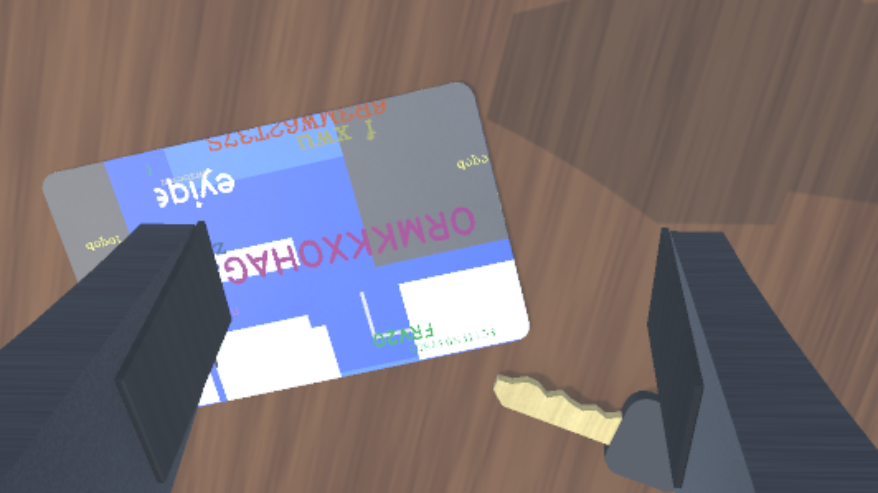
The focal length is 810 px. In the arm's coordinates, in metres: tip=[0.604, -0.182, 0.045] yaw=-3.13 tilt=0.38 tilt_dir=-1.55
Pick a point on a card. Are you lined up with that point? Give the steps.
Card: at (324, 236)
Spot straight below the gripper: (467, 169)
Offset right in the picture ≈ -0.028 m
Offset up in the picture ≈ -0.014 m
Picture right, in the arm's axes = (cos(yaw), sin(yaw)) = (cos(-3.13), sin(-3.13)) = (-1.000, -0.012)
Picture up, in the arm's axes = (-sin(yaw), cos(yaw)) = (0.012, -1.000)
Move = offset right * picture right + offset up * picture up = -0.028 * (-1.000, -0.012) + (-0.014) * (0.012, -1.000) = (0.028, 0.014) m
New position = tip + move = (0.604, -0.182) + (0.028, 0.014) = (0.632, -0.168) m
Length of the move = sqrt(0.028^2 + 0.014^2) = 0.031 m
Lined up (within 0.02 m)? 0.031 >= 0.02, so no
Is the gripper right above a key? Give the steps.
Key: at (616, 431)
Spot straight below the gripper: (467, 169)
Offset right in the picture ≈ 0.031 m
Offset up in the picture ≈ -0.054 m
Picture right, in the arm's axes = (cos(yaw), sin(yaw)) = (cos(-3.13), sin(-3.13)) = (-1.000, -0.012)
Picture up, in the arm's axes = (-sin(yaw), cos(yaw)) = (0.012, -1.000)
Move = offset right * picture right + offset up * picture up = 0.031 * (-1.000, -0.012) + (-0.054) * (0.012, -1.000) = (-0.032, 0.054) m
New position = tip + move = (0.604, -0.182) + (-0.032, 0.054) = (0.572, -0.128) m
Length of the move = sqrt((-0.032)^2 + 0.054^2) = 0.063 m
Lined up (within 0.02 m)? 0.063 >= 0.02, so no
